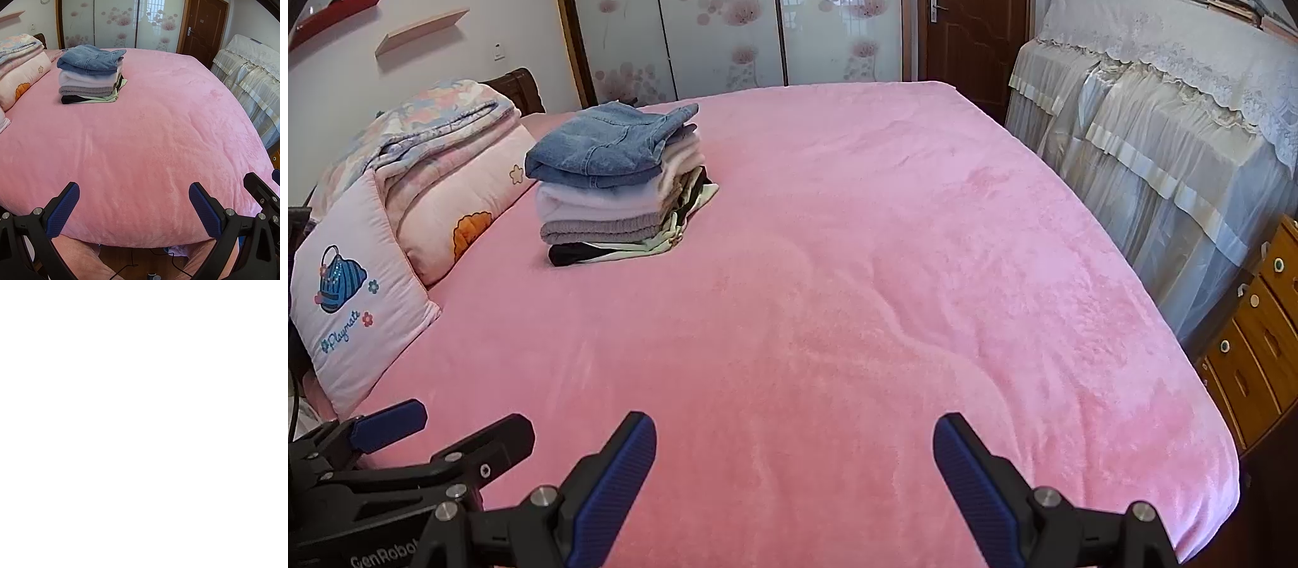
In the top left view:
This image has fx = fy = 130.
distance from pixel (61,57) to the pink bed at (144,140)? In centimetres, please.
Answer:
roughly 48.6 centimetres
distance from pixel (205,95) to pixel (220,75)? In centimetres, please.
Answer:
roughly 133.8 centimetres
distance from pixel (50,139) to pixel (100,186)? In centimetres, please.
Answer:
roughly 26.5 centimetres
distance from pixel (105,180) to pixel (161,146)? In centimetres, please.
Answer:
roughly 20.1 centimetres
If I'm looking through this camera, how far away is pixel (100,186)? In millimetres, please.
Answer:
roughly 323 millimetres
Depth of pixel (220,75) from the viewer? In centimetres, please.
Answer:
roughly 150.7 centimetres
